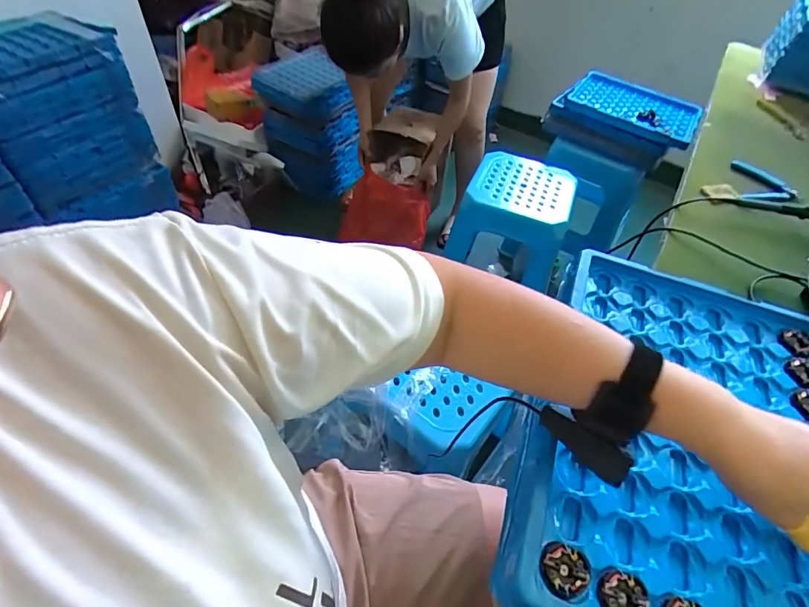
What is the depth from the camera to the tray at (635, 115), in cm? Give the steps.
Edges: (567, 89), (695, 134)
Actual size across the view ≈ 42.7 cm
Apparent size = √((695 − 567)² + (134 − 89)²) = 136 px
Focal length ≈ 430 px
Depth = focal length × actual size ÷ apparent size = 430 × 42.7 ÷ 136 = 135.0 cm
